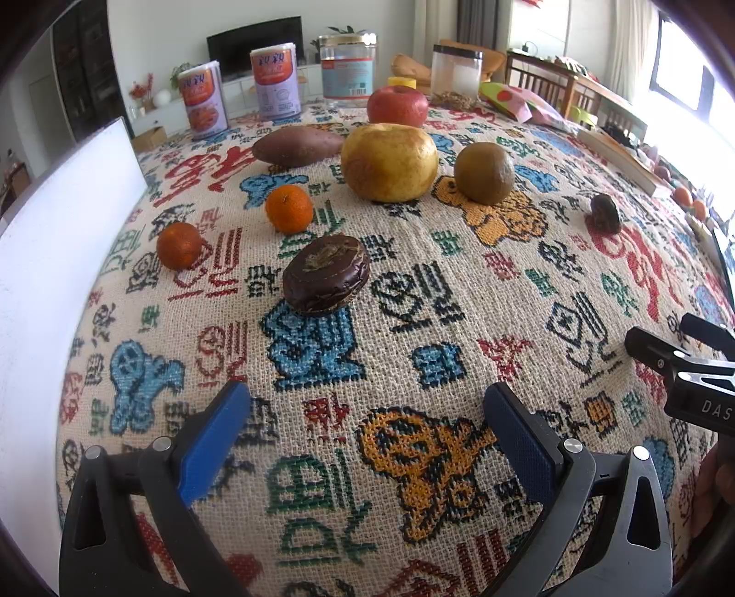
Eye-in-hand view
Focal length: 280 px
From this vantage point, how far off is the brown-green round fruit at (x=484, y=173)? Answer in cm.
16.9
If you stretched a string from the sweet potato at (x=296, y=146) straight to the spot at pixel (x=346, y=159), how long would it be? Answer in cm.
7.0
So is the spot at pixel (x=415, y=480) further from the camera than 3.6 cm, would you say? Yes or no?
yes
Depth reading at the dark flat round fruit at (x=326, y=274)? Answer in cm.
11.7
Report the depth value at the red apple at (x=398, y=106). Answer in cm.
23.3
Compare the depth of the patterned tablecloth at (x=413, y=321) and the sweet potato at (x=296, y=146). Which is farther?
sweet potato
